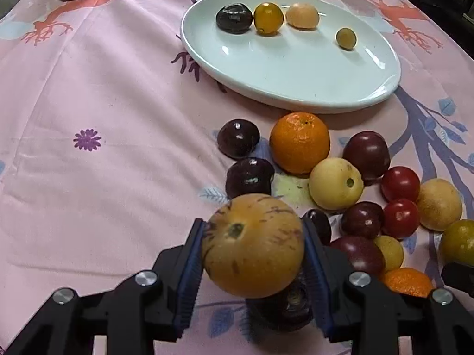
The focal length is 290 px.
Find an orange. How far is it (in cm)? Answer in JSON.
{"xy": [412, 282], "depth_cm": 14.0}
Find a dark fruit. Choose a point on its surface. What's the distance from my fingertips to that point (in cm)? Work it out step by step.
Where the fingertips would meet: pixel (250, 226), depth ≈ 13.1 cm
Dark fruit: pixel (237, 140), depth ≈ 20.9 cm
Forward = object depth − fingertip depth = 20.9 − 13.1 = 7.8 cm
Right of the fingertips ≈ -1.0 cm
Down from the fingertips ≈ -4.4 cm
Distance = √(forward² + right² + down²) = √(7.8² + (-1.0)² + (-4.4)²) = 9.0 cm
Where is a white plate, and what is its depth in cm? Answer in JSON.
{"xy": [293, 68], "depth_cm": 29.8}
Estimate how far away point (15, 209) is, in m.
0.163
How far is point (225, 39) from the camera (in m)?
0.318
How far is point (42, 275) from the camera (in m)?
0.141
